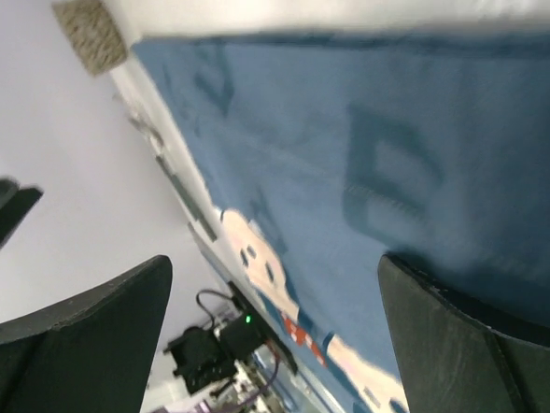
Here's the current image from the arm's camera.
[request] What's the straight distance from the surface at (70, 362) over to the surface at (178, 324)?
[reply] approx. 36 inches
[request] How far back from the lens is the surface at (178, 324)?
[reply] approx. 36 inches
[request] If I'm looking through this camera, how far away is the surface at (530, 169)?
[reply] approx. 3 inches
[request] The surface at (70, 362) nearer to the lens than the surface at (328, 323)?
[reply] yep
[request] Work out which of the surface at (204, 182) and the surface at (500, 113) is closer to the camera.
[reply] the surface at (500, 113)
